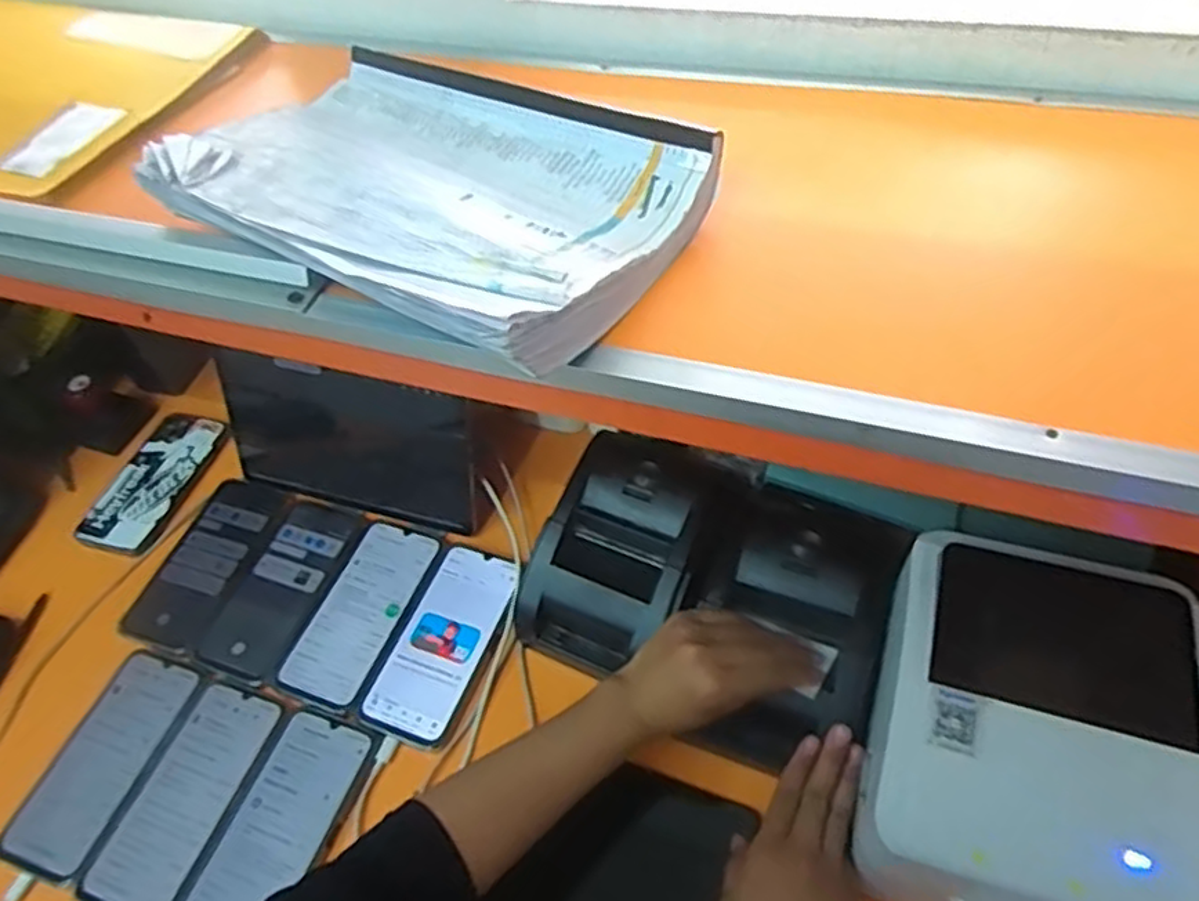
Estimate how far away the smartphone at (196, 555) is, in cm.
74.6
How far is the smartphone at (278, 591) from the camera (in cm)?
71.8
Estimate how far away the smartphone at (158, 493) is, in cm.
81.3
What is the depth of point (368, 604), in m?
0.691
